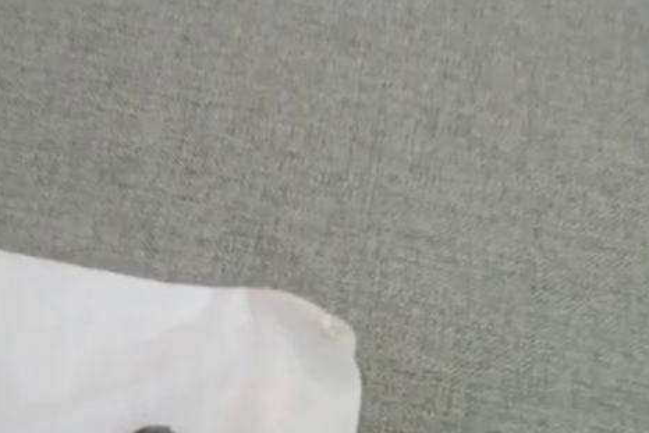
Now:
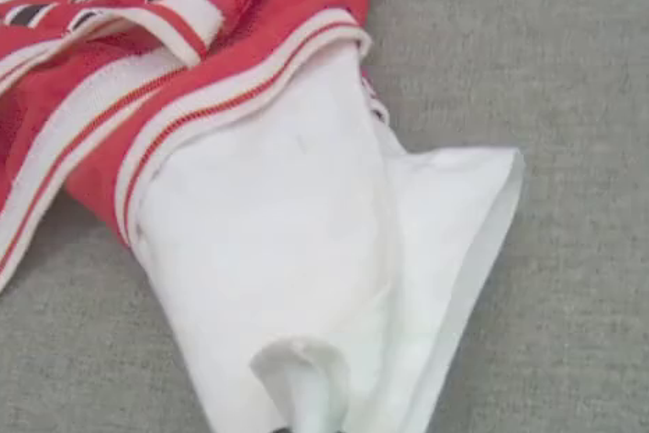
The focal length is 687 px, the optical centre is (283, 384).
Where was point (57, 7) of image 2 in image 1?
out of view
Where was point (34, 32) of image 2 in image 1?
out of view
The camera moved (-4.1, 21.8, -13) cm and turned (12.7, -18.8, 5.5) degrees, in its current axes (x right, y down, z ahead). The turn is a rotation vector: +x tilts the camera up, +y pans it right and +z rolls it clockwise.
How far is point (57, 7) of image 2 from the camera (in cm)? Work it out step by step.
In image 1: out of view, so can't triangulate
Estimated depth ≈ 22.3 cm
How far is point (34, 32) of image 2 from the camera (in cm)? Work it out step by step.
In image 1: out of view, so can't triangulate
Estimated depth ≈ 21.5 cm
